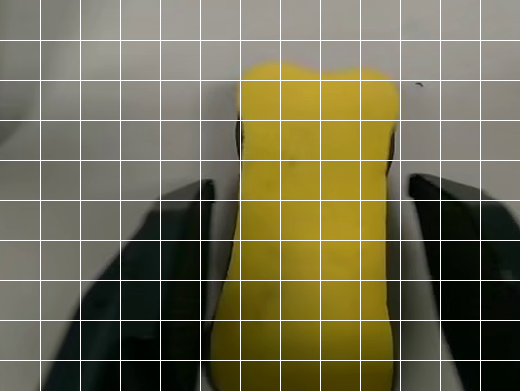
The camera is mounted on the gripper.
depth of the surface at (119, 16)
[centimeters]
Approximately 12 centimetres
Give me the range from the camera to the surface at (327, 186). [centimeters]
Approximately 10 centimetres
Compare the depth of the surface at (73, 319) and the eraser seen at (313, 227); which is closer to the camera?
The surface at (73, 319)
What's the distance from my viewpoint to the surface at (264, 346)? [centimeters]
Approximately 9 centimetres
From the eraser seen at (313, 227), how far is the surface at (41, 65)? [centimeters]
Approximately 7 centimetres
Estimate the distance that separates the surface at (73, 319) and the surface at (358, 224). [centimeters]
Approximately 5 centimetres
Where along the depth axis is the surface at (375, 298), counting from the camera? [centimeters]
Approximately 9 centimetres
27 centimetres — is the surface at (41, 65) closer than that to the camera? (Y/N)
Y
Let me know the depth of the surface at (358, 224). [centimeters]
Approximately 9 centimetres
